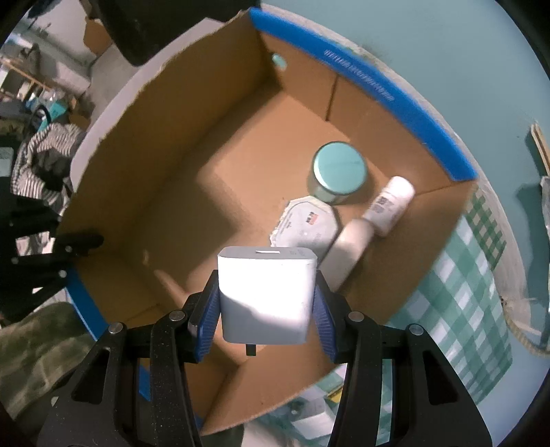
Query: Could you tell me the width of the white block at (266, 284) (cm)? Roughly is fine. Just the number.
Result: 5
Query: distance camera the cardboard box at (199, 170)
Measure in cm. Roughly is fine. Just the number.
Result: 23
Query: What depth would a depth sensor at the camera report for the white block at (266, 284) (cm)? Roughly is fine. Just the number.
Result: 10
